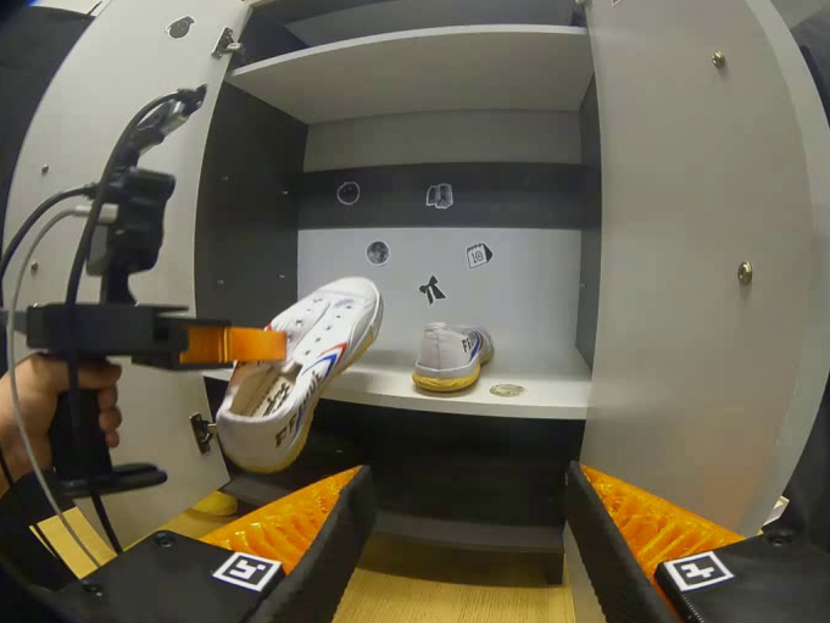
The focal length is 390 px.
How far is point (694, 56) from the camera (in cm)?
11.7
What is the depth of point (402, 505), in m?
0.416
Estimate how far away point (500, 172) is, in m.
0.587
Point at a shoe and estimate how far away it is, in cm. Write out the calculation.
Pixel: (456, 346)
Edge pixels: (417, 354), (484, 363)
Span in pixels = √((484 − 417)² + (363 − 354)²) = 68 px
Actual span ≈ 7.3 cm
Distance from the camera = focal length × actual span / span in pixels = 390 × 7.3 / 68 = 41.9 cm
